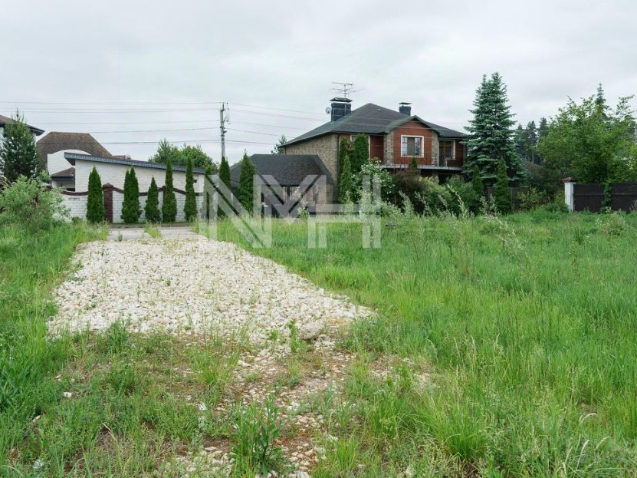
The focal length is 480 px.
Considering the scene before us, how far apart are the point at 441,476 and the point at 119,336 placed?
2905 mm

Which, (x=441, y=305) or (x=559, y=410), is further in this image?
(x=441, y=305)

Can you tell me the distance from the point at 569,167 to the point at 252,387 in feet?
91.6

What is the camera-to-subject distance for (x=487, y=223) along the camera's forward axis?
11.3 m

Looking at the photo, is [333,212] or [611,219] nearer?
[611,219]

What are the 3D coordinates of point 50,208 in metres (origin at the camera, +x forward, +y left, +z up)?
(12.98, 7.56, 0.87)

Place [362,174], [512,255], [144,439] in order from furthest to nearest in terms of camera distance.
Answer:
[362,174] > [512,255] > [144,439]

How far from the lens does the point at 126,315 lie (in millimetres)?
5014

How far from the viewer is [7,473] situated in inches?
81.2

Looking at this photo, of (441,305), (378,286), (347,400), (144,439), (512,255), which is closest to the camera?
(144,439)

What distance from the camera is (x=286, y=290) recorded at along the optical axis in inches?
260

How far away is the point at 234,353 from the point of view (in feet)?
13.0

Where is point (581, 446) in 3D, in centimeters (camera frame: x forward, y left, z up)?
(232, -119, -94)

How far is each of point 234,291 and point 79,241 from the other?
6.78 meters

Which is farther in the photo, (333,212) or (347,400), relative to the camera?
(333,212)

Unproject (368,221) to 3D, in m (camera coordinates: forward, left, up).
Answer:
(10.24, -1.04, 0.39)

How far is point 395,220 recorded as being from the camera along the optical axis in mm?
9780

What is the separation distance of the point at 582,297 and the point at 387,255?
3.65m

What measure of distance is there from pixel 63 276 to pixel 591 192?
21.0m

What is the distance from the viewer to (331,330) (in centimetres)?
471

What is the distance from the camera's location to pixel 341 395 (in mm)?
3208

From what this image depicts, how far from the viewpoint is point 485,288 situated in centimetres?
582

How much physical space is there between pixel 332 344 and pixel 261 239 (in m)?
7.83
